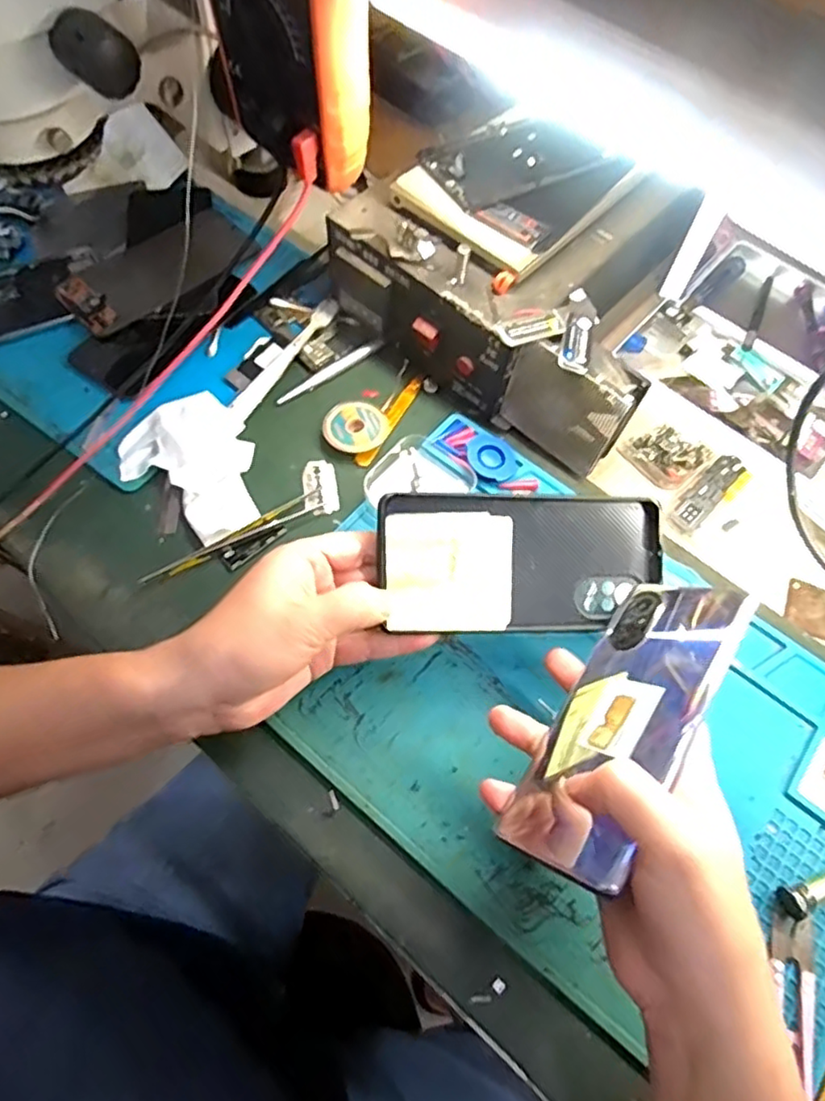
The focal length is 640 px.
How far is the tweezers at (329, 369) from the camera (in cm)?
48.1
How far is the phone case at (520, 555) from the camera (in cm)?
35.9
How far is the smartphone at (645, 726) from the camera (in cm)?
31.0
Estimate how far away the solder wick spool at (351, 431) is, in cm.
45.7
